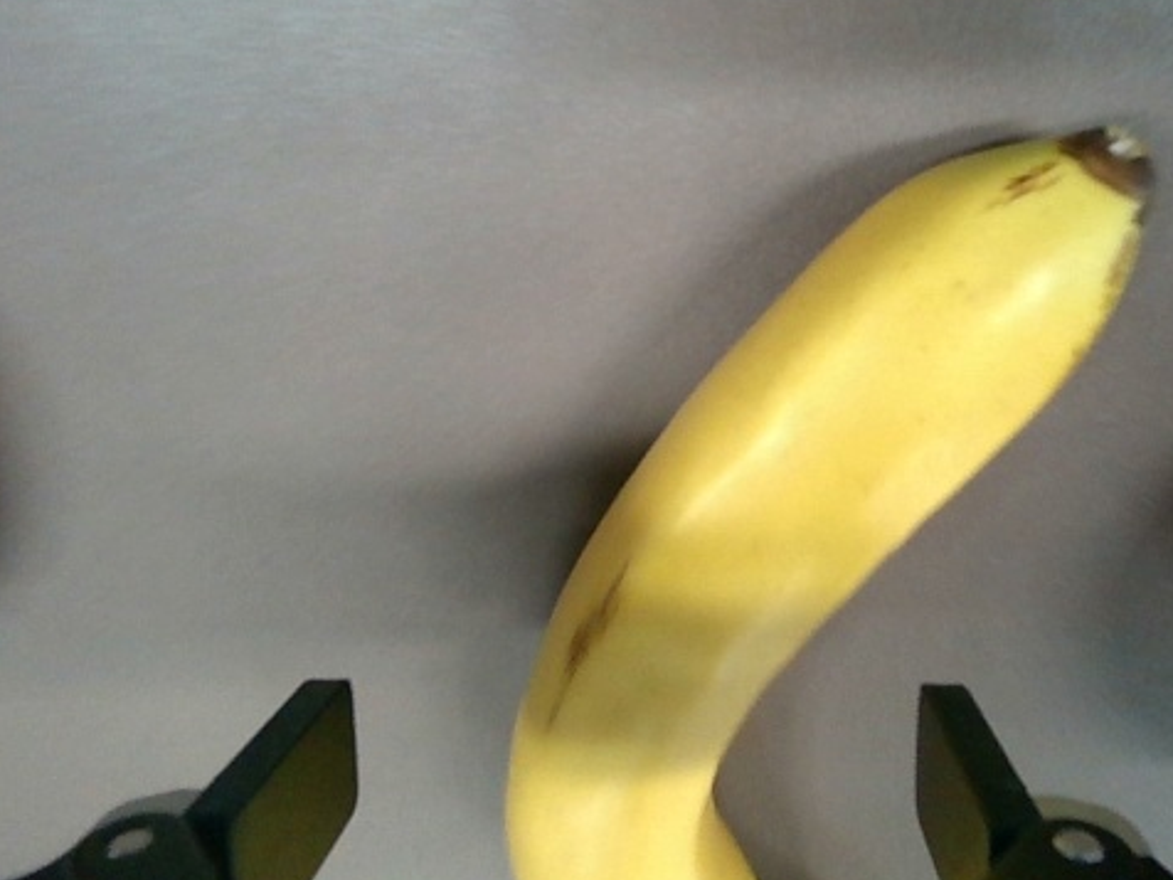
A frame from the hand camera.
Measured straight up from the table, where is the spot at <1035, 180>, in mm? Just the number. 26
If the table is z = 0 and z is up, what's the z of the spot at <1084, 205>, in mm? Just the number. 29
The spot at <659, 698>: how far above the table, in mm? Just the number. 38
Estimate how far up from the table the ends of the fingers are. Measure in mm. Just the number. 27
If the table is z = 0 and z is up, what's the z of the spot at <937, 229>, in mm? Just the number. 28
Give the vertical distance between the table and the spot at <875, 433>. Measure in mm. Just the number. 36
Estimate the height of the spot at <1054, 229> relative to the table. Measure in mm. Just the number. 30
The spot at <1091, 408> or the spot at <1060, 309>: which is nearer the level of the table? spot at <1091, 408>
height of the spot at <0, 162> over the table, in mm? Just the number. 0
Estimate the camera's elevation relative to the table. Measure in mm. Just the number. 153
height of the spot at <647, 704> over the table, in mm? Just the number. 39
